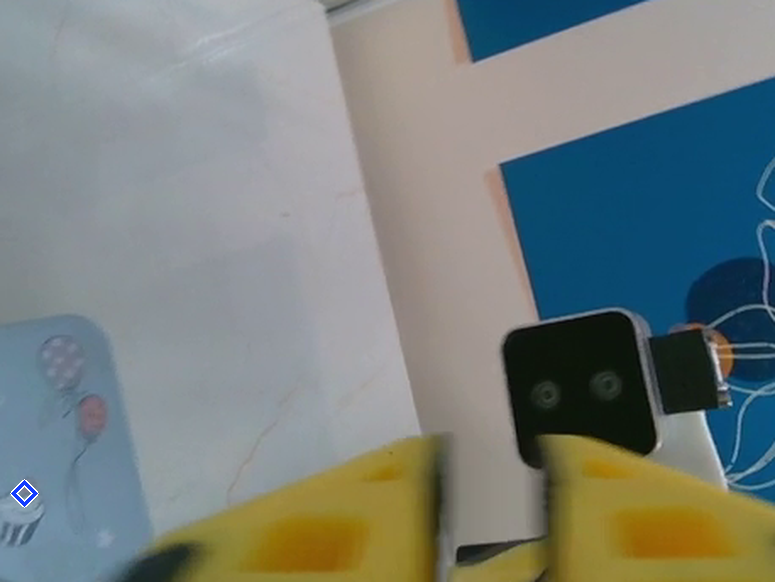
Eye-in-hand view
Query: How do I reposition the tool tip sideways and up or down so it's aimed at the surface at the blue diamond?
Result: 128 millimeters left, 75 millimeters down.
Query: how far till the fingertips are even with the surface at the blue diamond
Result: Roughly 61 millimeters.
